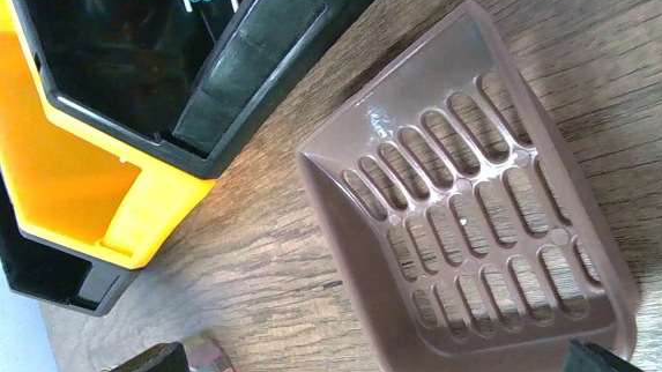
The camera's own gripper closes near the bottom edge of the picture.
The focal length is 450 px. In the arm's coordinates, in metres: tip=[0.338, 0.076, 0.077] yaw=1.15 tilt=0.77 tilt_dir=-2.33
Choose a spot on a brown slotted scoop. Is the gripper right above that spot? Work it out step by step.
Brown slotted scoop: at (478, 258)
Going straight down, the gripper lands at: (511, 286)
Error right in the picture ≈ -0.012 m
Error up in the picture ≈ 0.007 m
Picture right, in the arm's axes = (cos(yaw), sin(yaw)) = (cos(1.15), sin(1.15)) = (0.408, 0.913)
Picture up, in the arm's axes = (-sin(yaw), cos(yaw)) = (-0.913, 0.408)
Move = error right × picture right + error up × picture up = -0.012 × (0.408, 0.913) + 0.007 × (-0.913, 0.408) = (-0.011, -0.008) m
New position = tip + move = (0.338, 0.076) + (-0.011, -0.008) = (0.327, 0.068) m
Distance to move = √((-0.011)² + (-0.008)²) = 0.014 m
Lined up (within 0.02 m)? 0.014 < 0.02, so yes
